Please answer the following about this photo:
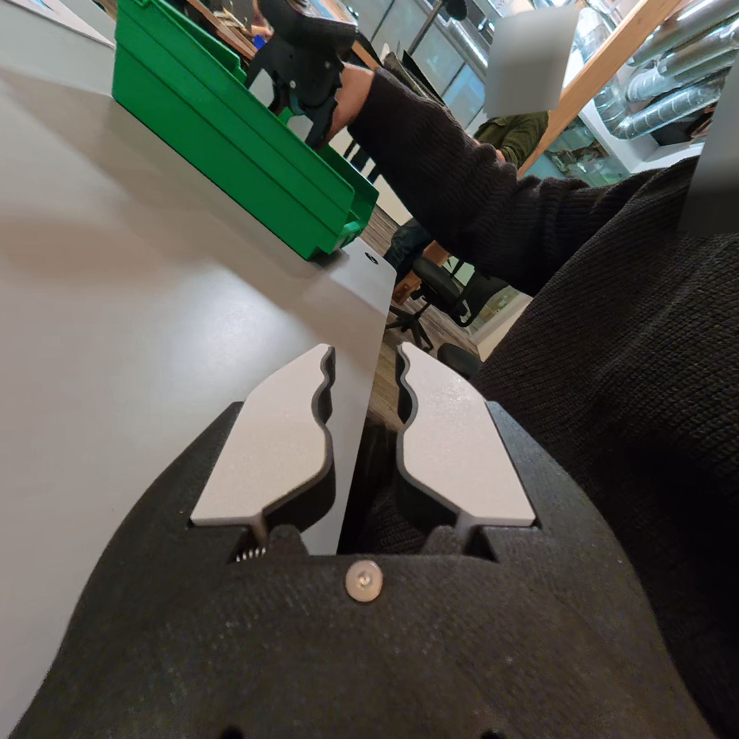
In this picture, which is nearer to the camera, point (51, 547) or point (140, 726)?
point (140, 726)

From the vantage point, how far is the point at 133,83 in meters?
0.33

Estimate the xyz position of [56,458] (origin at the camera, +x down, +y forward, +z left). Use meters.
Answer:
(0.033, 0.114, 0.115)

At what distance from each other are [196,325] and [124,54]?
1.111 feet

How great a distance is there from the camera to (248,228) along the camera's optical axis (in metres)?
0.35

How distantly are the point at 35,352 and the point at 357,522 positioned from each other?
0.19m

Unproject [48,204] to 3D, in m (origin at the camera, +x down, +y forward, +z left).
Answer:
(-0.100, 0.188, 0.195)

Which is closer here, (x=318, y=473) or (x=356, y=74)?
(x=318, y=473)

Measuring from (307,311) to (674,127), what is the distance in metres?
4.57

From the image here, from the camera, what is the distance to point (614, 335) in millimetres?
229

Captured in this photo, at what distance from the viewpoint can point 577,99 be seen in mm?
2143

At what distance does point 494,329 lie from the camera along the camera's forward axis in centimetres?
395.0

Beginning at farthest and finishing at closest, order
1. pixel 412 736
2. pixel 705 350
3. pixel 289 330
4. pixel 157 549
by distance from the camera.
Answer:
pixel 289 330 → pixel 705 350 → pixel 157 549 → pixel 412 736

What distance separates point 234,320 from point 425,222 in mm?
320

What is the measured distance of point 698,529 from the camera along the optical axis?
153 millimetres

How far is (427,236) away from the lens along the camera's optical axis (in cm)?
218.8

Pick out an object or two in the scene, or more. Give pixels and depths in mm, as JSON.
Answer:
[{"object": "office chair", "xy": [436, 292], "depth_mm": 2066}, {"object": "seated person", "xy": [512, 136], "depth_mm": 1663}, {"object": "grey table", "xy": [119, 280], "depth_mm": 185}, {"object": "bin", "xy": [224, 132], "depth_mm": 332}]

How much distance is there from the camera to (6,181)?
0.18 metres
